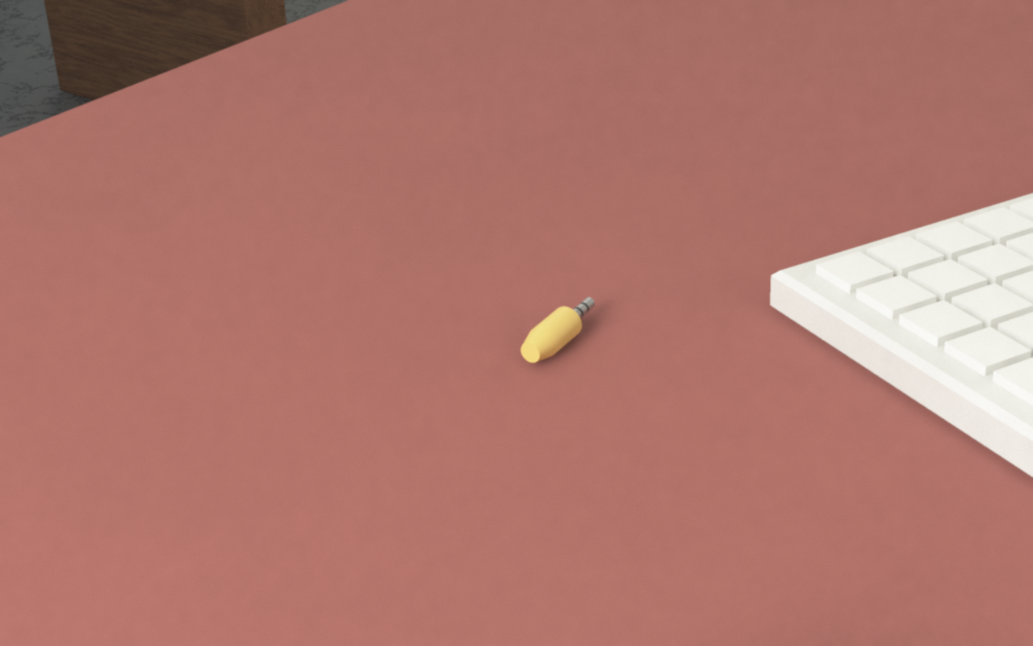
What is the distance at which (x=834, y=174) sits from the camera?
0.615 meters

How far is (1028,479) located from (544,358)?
0.140 metres

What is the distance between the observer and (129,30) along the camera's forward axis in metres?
2.795

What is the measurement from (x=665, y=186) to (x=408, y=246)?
0.098 m

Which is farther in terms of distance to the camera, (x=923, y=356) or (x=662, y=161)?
(x=662, y=161)

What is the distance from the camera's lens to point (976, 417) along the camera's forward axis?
1.483 feet

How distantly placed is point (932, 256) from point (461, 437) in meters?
0.155

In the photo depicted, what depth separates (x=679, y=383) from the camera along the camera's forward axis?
491 millimetres

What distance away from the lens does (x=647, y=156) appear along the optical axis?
63.7cm

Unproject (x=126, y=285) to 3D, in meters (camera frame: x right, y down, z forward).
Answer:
(-0.127, -0.012, 0.562)

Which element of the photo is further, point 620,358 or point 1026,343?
point 620,358

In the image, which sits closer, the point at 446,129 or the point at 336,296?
the point at 336,296

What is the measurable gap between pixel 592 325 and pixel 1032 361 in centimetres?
13.1

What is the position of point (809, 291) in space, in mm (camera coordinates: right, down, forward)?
(86, -9, 508)

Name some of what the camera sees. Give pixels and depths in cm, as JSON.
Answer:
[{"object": "plug", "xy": [554, 331], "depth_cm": 50.4}]

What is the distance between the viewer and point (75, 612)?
1.344 feet

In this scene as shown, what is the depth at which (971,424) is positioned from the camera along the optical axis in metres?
0.455

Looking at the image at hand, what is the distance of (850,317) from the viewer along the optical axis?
0.493 m
